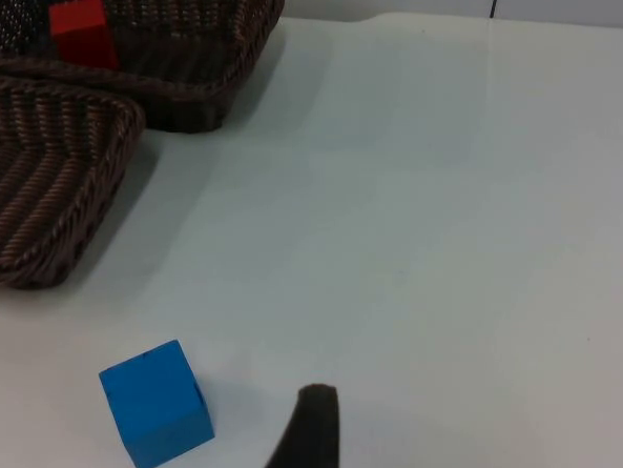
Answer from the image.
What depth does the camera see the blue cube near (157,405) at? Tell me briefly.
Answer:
Close to 36.7 cm.
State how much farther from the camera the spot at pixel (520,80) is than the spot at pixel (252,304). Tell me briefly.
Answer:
Something like 17.6 cm.
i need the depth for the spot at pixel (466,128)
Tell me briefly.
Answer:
59.8 cm.
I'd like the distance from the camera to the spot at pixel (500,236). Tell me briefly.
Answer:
Maybe 51.1 cm.
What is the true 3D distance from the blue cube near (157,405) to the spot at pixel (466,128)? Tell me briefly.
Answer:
About 38.2 cm, straight-line.
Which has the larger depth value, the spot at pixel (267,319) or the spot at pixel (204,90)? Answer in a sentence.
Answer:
The more distant is the spot at pixel (204,90).
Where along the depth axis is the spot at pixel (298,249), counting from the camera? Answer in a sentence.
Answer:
Its depth is about 50.4 cm.
